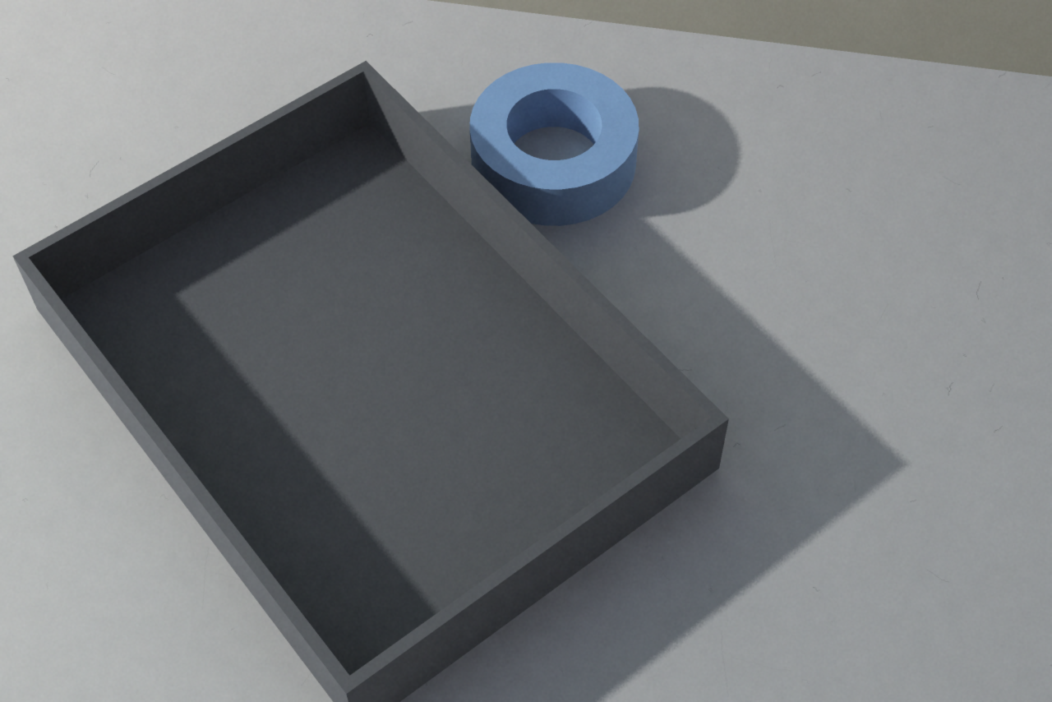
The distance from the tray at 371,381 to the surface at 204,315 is 6.1 cm.
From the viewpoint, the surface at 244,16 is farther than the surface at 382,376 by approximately 9.3 cm.
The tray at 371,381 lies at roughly 48.3 cm from the camera.
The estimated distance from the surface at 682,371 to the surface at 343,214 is 12.6 cm.
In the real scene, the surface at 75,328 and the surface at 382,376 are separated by 9.3 cm, point to point.
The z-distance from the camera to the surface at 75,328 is 46.4 cm.
